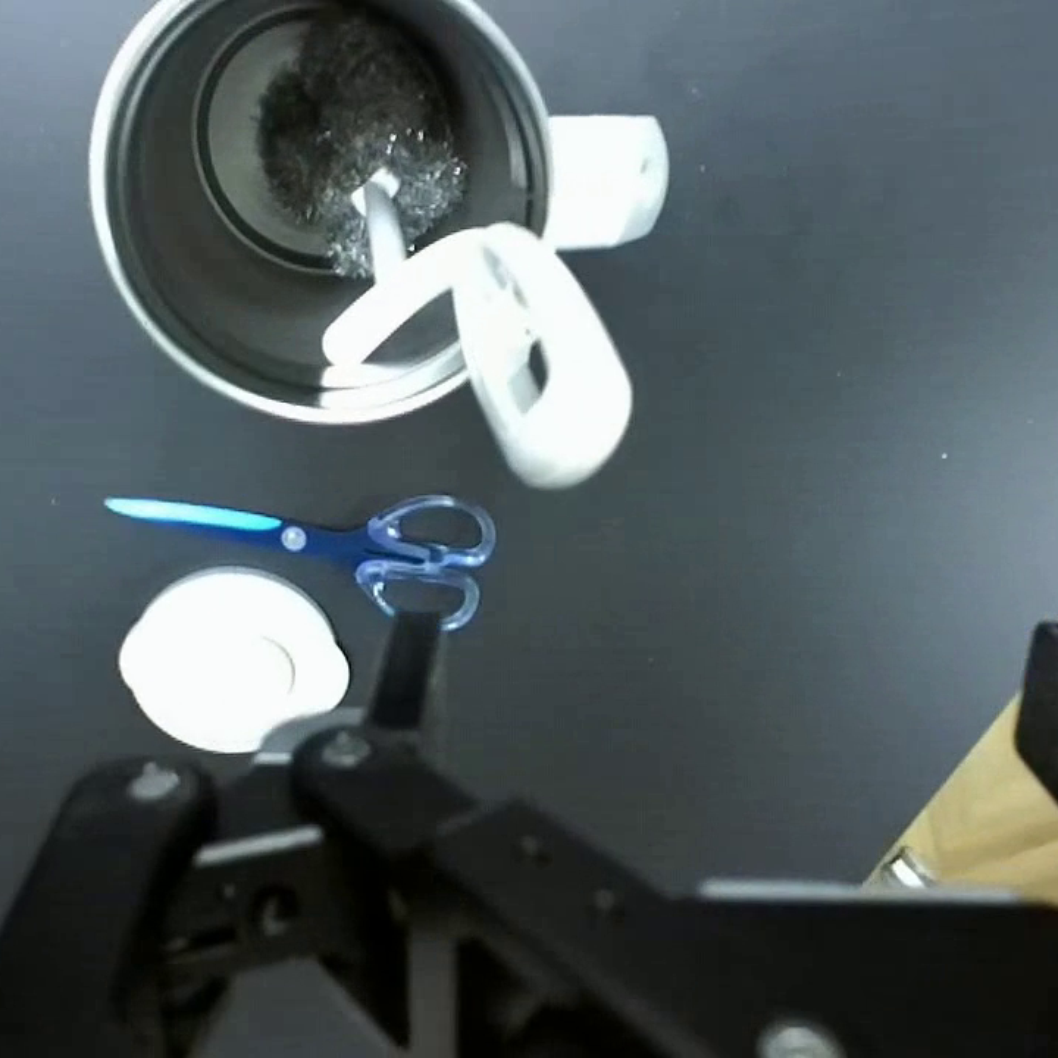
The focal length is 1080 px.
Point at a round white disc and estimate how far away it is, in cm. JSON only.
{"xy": [227, 669], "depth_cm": 46.9}
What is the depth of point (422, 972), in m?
0.097
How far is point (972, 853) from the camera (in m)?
1.650
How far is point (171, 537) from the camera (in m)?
0.456
